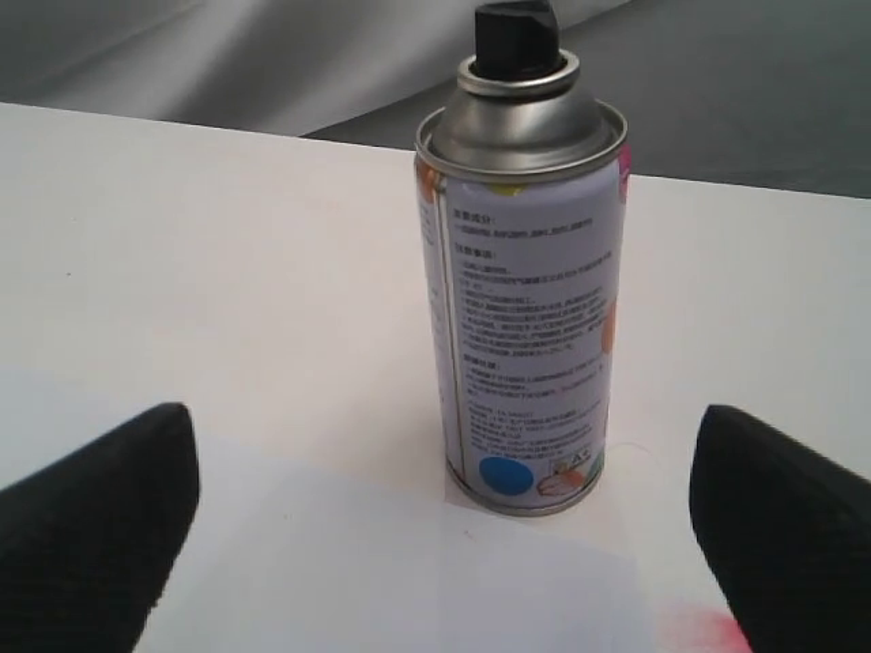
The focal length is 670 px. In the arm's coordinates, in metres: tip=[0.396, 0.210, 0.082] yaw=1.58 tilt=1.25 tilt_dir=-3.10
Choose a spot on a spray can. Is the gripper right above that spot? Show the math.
Spray can: at (521, 163)
Going straight down, the gripper lands: below the image
Error right in the image ≈ 0.023 m
Error up in the image ≈ 0.080 m
Image right, in the arm's axes = (cos(yaw), sin(yaw)) = (cos(1.58), sin(1.58)) = (-0.009, 1.000)
Image up, in the arm's axes = (-sin(yaw), cos(yaw)) = (-1.000, -0.009)
Move = error right × image right + error up × image up = 0.023 × (-0.009, 1.000) + 0.080 × (-1.000, -0.009) = (-0.080, 0.022) m
Goal = tip + move = (0.396, 0.210) + (-0.080, 0.022) = (0.316, 0.232) m
Distance to move = √((-0.080)² + 0.022²) = 0.083 m
Lined up (within 0.02 m)? 0.083 ≥ 0.02, so no
